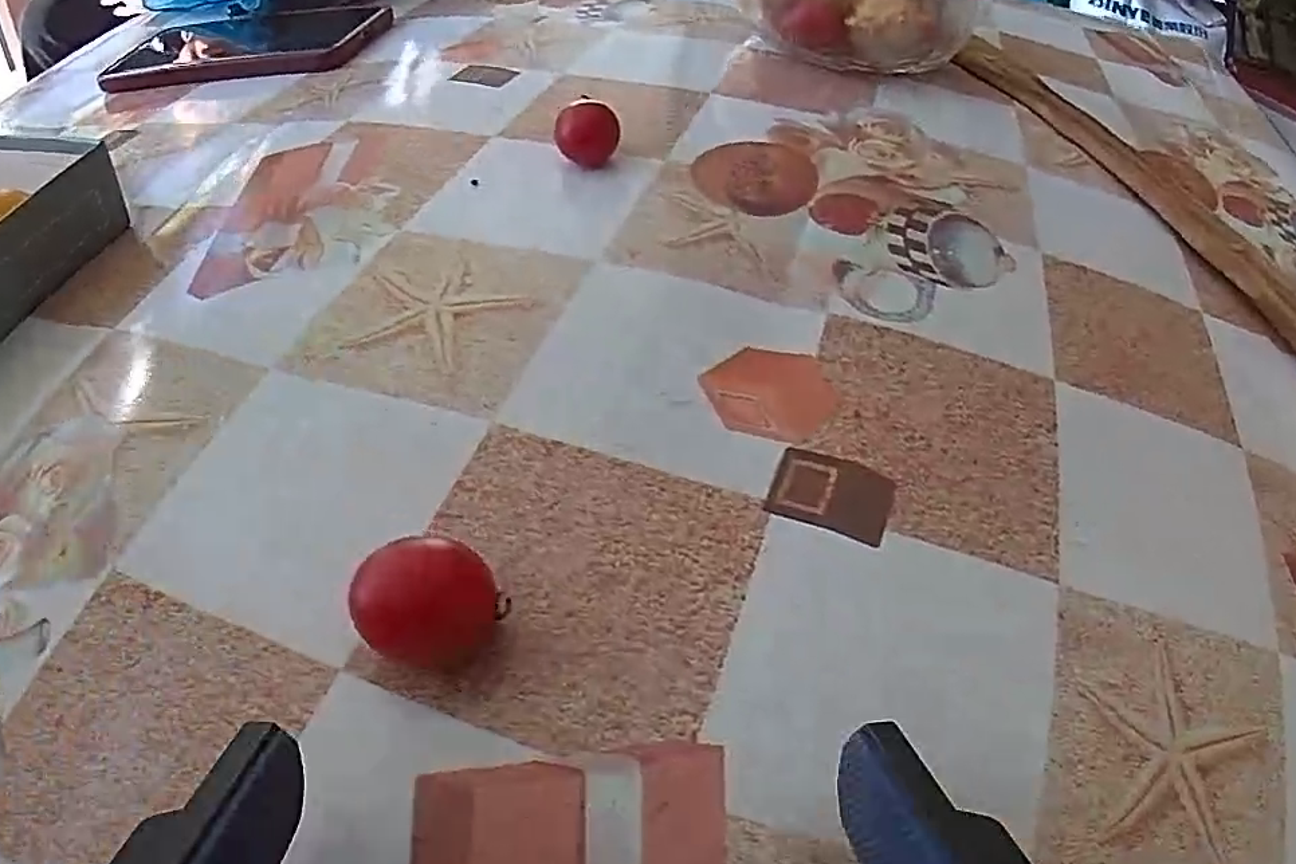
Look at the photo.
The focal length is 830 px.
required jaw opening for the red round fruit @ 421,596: 2.5 centimetres
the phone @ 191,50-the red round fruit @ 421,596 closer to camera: the red round fruit
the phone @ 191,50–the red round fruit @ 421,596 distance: 39.5 centimetres
